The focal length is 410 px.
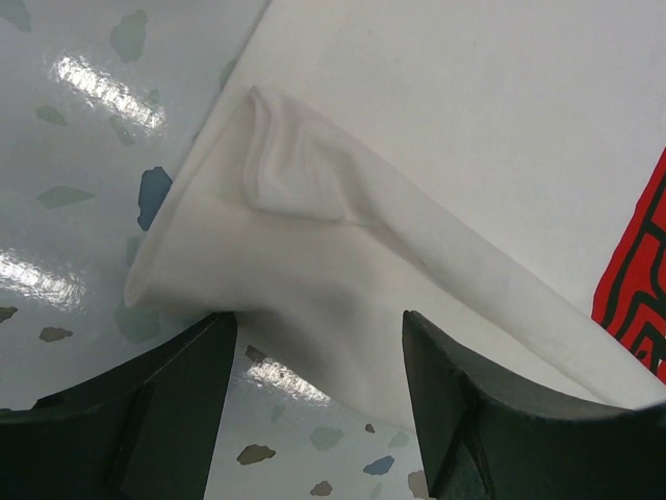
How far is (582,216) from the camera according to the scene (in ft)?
0.71

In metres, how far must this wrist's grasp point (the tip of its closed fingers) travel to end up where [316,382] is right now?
0.04

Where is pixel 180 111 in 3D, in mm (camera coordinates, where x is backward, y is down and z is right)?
(-138, -48, -54)

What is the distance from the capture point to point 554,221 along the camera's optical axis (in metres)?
0.21

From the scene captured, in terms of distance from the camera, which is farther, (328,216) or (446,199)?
(446,199)

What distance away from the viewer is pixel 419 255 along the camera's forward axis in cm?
17.8

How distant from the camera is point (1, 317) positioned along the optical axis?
0.13 meters

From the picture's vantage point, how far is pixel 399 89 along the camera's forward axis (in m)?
0.17

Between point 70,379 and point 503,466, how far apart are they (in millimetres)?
139

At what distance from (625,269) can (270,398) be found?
0.707 feet

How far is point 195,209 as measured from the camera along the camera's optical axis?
144 millimetres

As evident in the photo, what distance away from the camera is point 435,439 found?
0.10 m

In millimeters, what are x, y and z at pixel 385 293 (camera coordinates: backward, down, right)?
(-178, 17, 20)

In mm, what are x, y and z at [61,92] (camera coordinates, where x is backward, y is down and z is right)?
(-125, -50, -86)

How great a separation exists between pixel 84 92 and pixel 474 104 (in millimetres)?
152

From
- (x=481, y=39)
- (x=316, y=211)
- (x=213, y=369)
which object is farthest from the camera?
(x=481, y=39)

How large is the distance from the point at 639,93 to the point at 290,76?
0.20m

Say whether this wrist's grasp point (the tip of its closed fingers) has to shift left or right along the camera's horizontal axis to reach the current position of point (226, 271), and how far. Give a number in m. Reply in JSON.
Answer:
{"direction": "left", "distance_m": 0.033}

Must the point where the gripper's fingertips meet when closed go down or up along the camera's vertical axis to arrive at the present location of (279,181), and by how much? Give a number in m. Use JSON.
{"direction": "up", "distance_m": 0.050}

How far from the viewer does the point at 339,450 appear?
7.13 inches

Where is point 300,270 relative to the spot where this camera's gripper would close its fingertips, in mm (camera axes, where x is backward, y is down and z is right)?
(-12, -18, -7)

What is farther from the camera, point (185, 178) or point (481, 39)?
point (481, 39)

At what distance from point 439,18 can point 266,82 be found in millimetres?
81

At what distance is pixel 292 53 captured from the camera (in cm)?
14.9

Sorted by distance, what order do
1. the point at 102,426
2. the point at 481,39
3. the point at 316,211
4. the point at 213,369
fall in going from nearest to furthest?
the point at 102,426 < the point at 213,369 < the point at 316,211 < the point at 481,39

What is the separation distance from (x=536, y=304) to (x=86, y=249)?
20.6 cm

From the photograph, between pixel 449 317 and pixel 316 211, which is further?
pixel 449 317
